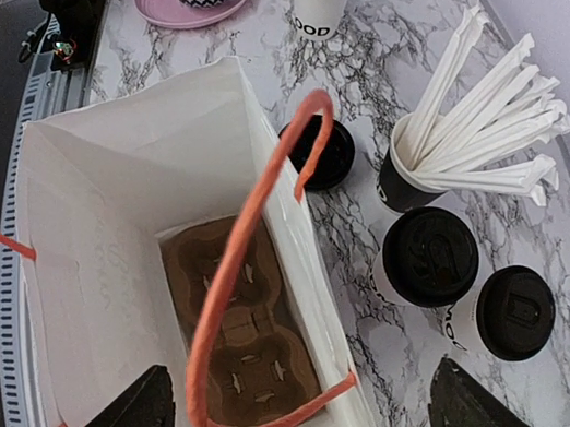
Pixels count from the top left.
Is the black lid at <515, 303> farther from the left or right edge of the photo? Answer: Left
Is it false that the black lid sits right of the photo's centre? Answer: No
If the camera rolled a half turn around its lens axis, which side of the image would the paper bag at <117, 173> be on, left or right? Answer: Right
